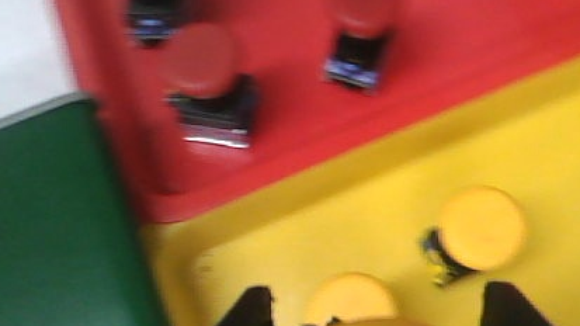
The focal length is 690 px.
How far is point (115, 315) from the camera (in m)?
0.287
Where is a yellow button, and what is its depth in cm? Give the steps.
Location: (480, 222)
Opposite edges: (452, 257), (512, 198)
Span in pixels = √((512 − 452)² + (257 − 198)²) = 84 px
True span ≈ 3.8 cm
Distance from the camera = focal length × true span / span in pixels = 690 × 3.8 / 84 = 31.2 cm
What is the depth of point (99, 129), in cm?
31.9
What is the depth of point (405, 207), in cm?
38.1
